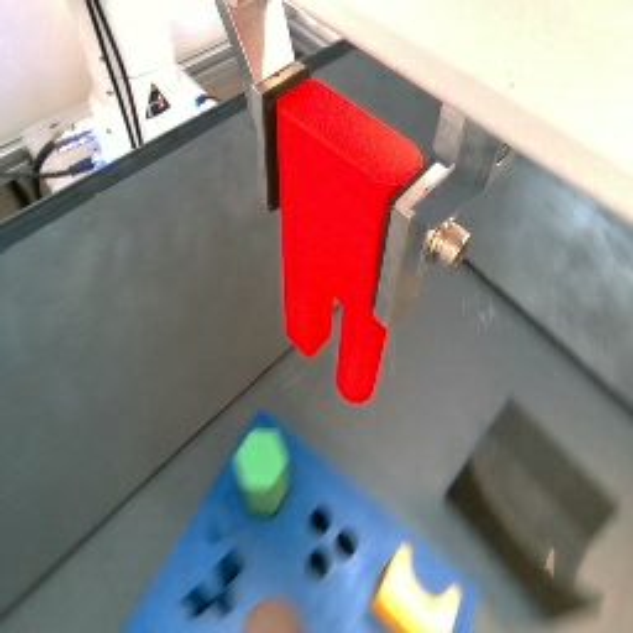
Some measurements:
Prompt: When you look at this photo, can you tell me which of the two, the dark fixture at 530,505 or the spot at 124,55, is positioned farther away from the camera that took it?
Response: It would be the spot at 124,55.

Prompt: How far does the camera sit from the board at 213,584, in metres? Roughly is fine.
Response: Estimated at 0.32 m.

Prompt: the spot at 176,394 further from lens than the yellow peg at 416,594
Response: Yes

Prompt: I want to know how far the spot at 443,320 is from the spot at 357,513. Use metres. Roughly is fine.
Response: They're about 0.25 m apart.

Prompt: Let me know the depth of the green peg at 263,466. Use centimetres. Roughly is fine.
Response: About 31 cm.

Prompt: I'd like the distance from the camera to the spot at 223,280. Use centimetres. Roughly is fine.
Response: Roughly 42 cm from the viewpoint.

